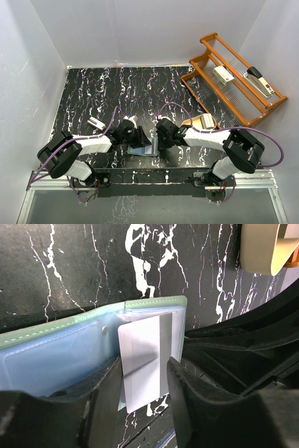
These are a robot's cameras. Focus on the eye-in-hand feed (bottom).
To bring the tool in line with the open holder at x=61, y=347, nudge it left.
Right now, the snap button at x=103, y=330 is 0.044 m from the gripper tips.
